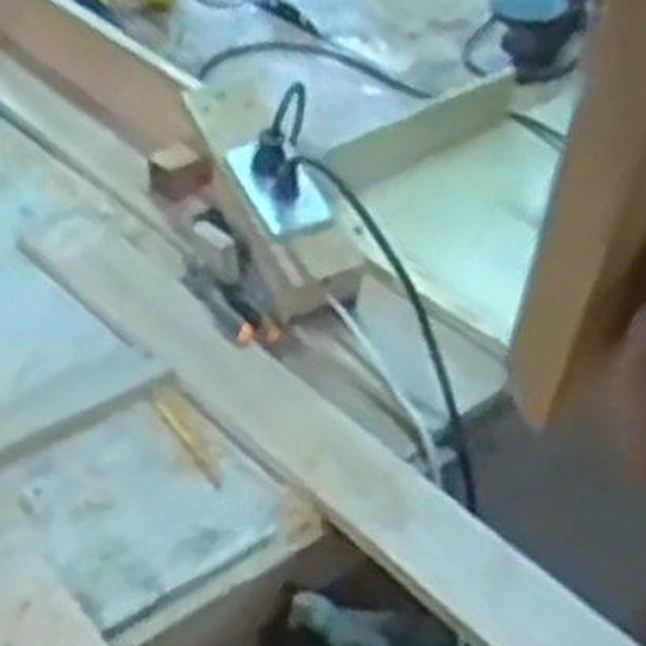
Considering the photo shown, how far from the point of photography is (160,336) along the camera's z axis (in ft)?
3.88

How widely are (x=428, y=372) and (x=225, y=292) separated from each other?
0.718 ft

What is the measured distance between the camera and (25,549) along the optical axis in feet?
3.30

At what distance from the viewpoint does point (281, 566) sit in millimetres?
1007

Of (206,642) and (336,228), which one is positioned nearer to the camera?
(206,642)

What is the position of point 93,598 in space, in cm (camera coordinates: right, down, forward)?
(-18.1, 21.7, 98.4)

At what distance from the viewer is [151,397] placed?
113.6 centimetres

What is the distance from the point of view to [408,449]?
1098mm

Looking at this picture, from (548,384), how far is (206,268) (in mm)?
668

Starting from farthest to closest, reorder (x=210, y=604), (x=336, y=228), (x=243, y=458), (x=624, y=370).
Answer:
(x=336, y=228), (x=243, y=458), (x=210, y=604), (x=624, y=370)

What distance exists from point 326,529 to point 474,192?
45.8cm

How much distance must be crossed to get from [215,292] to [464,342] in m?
0.24

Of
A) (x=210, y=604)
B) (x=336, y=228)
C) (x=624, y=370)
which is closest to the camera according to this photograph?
(x=624, y=370)

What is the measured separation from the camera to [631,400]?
59.4 cm

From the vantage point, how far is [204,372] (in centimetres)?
115.4

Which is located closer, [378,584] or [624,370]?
[624,370]

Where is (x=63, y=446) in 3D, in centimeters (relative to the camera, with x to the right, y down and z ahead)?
(-22.6, 10.7, 108.1)

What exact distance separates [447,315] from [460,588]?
0.31 m

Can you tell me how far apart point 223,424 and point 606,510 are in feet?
1.10

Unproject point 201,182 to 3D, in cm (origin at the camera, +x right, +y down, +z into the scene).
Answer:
(-13.5, -15.6, 137.9)

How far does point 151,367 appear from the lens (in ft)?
3.77

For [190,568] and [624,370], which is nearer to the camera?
[624,370]

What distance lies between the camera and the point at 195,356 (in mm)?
1167
